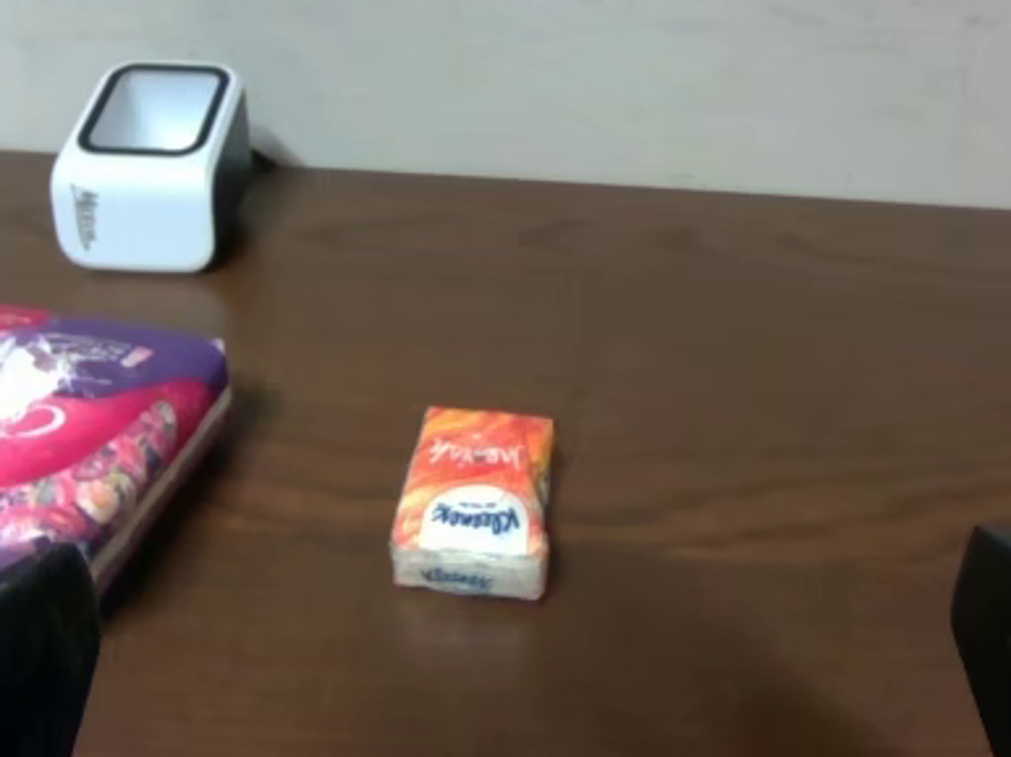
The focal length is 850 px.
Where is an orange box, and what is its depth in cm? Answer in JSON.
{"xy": [470, 533], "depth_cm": 28.7}
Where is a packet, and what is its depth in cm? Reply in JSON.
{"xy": [3, 436], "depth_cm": 27.6}
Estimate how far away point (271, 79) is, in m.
0.580
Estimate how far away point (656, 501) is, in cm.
34.2
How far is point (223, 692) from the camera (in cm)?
26.3
